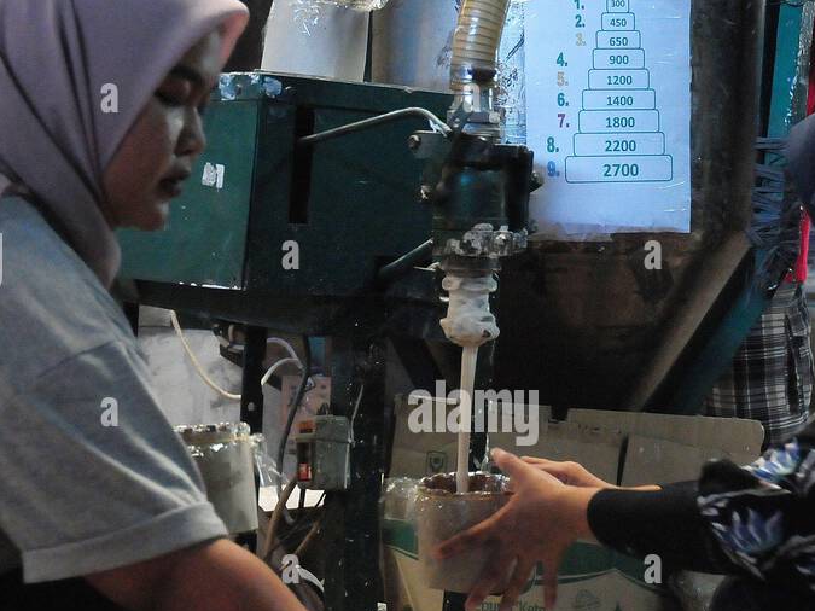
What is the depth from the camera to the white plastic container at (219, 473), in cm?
283.8
